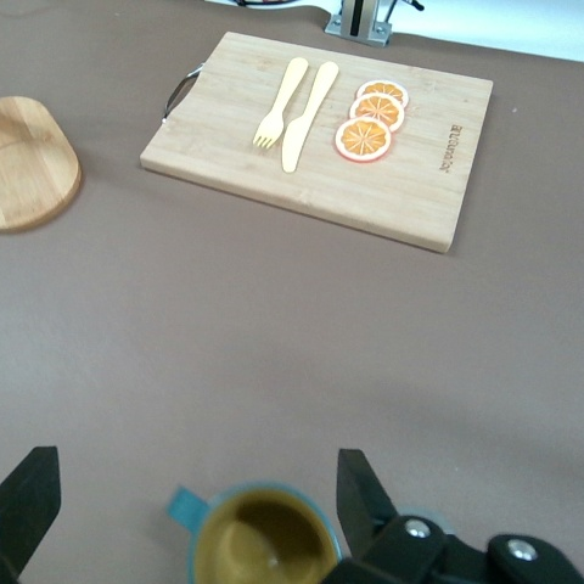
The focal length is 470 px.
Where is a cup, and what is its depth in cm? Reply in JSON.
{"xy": [260, 532], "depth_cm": 26.6}
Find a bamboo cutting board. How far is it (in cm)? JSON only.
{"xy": [403, 197], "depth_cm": 45.4}
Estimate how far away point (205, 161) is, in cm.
50.0
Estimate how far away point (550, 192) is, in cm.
46.2
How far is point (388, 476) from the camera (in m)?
0.349
